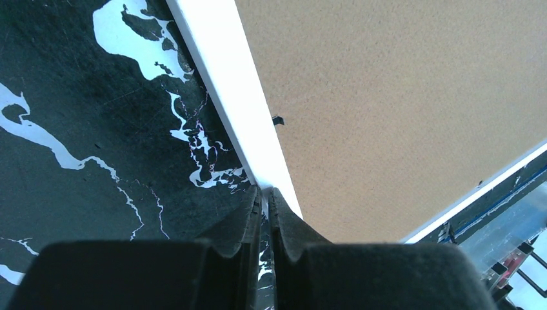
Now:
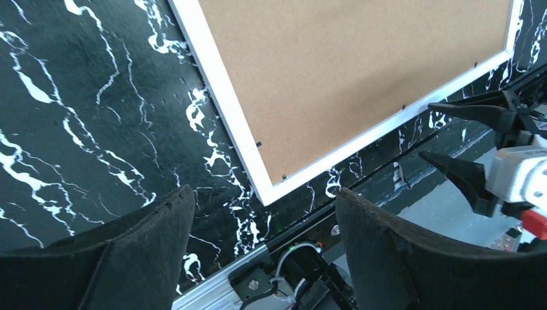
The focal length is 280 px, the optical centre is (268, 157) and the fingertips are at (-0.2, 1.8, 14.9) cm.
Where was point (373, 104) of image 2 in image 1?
[451, 188]
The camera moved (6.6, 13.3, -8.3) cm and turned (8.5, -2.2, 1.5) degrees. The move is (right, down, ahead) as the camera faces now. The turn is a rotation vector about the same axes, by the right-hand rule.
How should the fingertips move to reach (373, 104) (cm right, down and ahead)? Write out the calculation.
Match in image 1: (451, 188)
Lens distortion: small
Without the rotation = (451, 188) rotated by (-8.5, 2.2, -1.5) degrees = (473, 227)
Parallax in y = 227 - 104 = 123 px
Pixels from centre = 227 - 157 = 70 px
Depth = (focal length * move down - pixels from centre * move ahead) / parallax = (280 * 13.3 - 70 * (-8.3)) / 123 = (3724 - (-581)) / 123 = 4305 / 123 = 35.0 cm
Right of the camera ≈ 13.3 cm
Down from the camera ≈ -6.6 cm
From the fingertips = (right, down, depth) - fingertips = (13.3, -6.6, 35.0) - (-0.2, 1.8, 14.9) = (13.5, -8.4, 20.1) cm
If I closed now, would that point be between the fingertips? no
